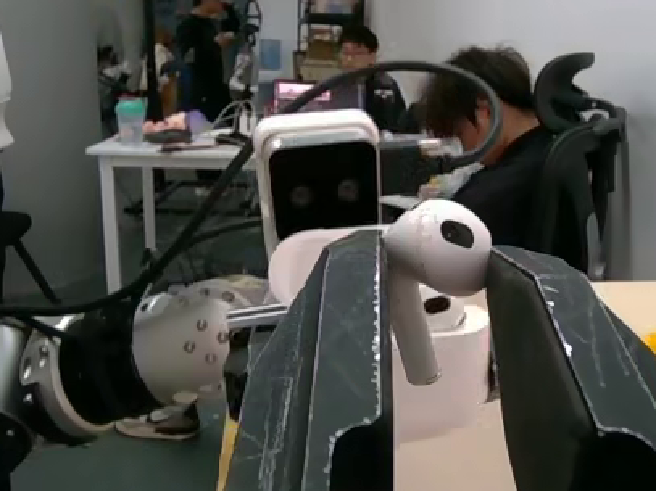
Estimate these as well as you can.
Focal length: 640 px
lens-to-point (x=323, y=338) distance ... 3 inches
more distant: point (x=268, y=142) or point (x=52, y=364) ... point (x=52, y=364)
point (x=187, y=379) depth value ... 13 inches
